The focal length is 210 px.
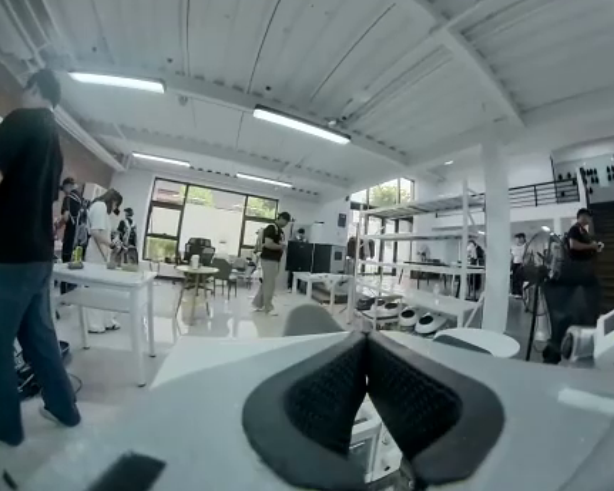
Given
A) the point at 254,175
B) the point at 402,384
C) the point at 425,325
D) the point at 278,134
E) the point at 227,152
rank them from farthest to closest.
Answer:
1. the point at 254,175
2. the point at 227,152
3. the point at 278,134
4. the point at 425,325
5. the point at 402,384

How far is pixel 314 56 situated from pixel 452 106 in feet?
5.411

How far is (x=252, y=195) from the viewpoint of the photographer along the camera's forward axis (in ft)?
15.903

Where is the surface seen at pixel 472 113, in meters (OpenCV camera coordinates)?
(1.899, -1.601, 1.773)

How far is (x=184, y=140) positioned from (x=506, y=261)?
5.377 metres

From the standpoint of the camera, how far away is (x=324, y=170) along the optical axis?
4484mm

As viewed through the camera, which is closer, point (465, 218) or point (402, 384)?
point (402, 384)

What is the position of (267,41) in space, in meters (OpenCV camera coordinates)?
(-0.484, -1.818, 1.521)

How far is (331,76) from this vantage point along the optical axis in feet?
6.091

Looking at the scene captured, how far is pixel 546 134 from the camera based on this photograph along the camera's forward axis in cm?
128.4

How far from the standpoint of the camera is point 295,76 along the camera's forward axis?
1.935 m

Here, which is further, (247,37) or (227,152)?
(227,152)

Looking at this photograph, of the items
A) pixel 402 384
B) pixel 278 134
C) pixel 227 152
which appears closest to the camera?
pixel 402 384

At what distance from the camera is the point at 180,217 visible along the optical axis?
4.679 meters

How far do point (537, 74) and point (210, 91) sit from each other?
347.7cm

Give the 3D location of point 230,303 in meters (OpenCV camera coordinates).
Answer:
(-1.378, 1.031, 3.859)

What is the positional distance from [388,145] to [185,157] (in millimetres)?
3832

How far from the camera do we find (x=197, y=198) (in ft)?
15.038

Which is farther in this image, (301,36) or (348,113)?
(348,113)

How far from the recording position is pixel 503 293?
5.717 feet

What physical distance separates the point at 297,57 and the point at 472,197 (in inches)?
93.28

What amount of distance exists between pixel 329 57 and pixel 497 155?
2231 millimetres

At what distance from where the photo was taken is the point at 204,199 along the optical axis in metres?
4.612
